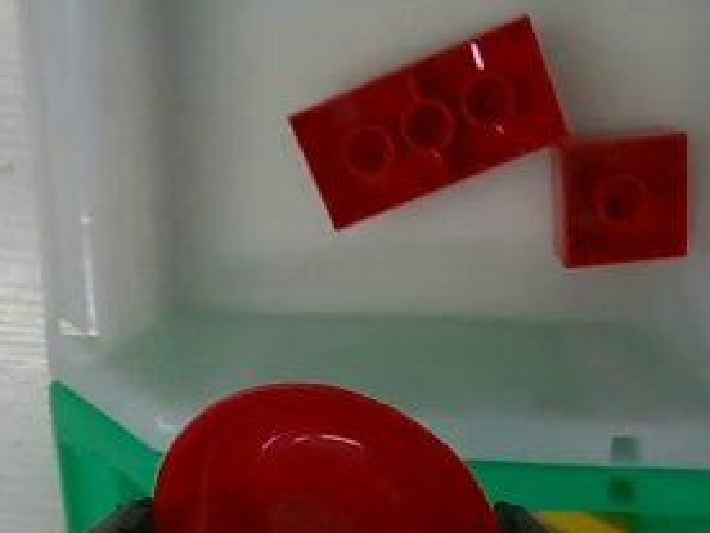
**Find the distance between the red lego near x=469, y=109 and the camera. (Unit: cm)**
About 24.9 centimeters.

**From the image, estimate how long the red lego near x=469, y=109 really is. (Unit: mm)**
About 63 millimeters.

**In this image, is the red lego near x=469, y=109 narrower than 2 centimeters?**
No.

